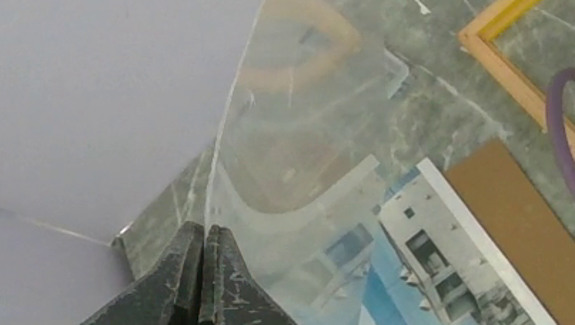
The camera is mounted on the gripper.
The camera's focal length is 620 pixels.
[request] depth from camera for point (181, 272)
Round it.
[reply] 4 in
[request] Find the distance between point (550, 251) and the camera. Round it.
[reply] 21 in
[request] What's the depth to point (514, 129)? Round it.
[reply] 23 in
[request] Work out how far point (69, 27) is from the camera's viewpoint. Round it.
[reply] 24 in
[request] Find the distance between point (27, 171) and the camera. Round it.
[reply] 29 in
[request] What depth does the camera see point (502, 107) at? Round it.
[reply] 24 in
[request] Distance, point (69, 27) to point (181, 272)? Round it.
[reply] 23 in
[request] need distance point (36, 121) to point (27, 171)
Round it.
[reply] 3 in
